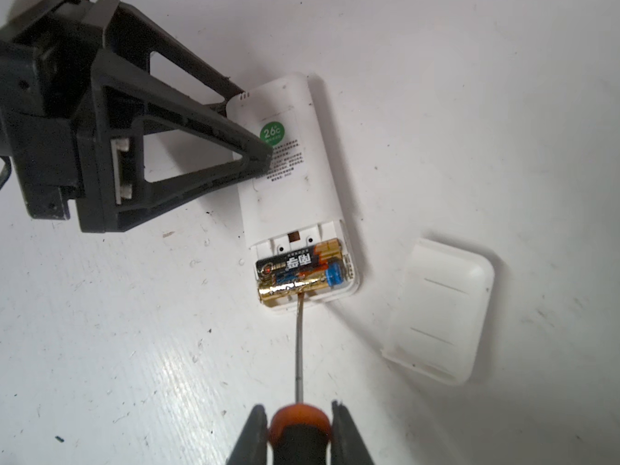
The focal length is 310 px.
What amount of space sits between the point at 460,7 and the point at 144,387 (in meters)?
0.284

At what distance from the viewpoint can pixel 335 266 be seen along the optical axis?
0.483 ft

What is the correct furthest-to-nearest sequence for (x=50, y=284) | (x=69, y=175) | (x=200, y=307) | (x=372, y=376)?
(x=50, y=284) > (x=200, y=307) > (x=372, y=376) > (x=69, y=175)

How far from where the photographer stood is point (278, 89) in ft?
0.624

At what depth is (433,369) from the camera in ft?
0.451

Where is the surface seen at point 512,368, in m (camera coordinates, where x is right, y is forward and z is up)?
(0.086, 0.133, -0.055)

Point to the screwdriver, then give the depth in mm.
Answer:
[297, 444], 73 mm

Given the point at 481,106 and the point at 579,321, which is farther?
the point at 481,106

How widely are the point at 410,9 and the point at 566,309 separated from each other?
0.617ft

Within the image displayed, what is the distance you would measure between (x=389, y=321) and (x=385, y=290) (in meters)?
0.014

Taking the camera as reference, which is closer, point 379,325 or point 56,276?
point 379,325

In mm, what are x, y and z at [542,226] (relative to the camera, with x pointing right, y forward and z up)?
(109, 149, 2)

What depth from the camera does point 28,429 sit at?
17.4 cm

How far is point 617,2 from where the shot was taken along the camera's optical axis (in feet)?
0.587

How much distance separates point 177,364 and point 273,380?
0.185 ft

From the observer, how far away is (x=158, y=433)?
157mm

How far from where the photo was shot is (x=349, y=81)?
20.1 cm

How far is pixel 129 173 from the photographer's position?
0.433ft
